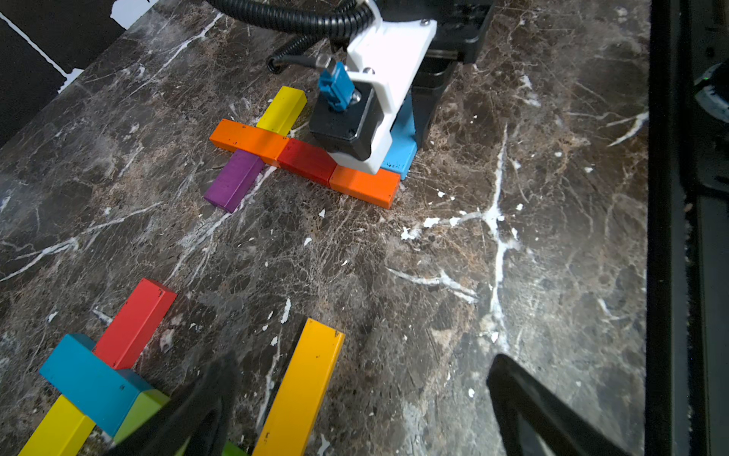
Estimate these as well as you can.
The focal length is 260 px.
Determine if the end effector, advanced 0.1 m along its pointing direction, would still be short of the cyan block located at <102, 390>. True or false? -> false
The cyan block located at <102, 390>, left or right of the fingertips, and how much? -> About 0.189 m left, I think.
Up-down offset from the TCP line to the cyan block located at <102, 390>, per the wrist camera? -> That's 0.102 m down, gripper frame.
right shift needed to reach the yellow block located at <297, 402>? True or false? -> false
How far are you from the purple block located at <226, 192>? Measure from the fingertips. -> It measures 0.212 m.
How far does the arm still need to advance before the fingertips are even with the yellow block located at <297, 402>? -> Still 0.039 m.
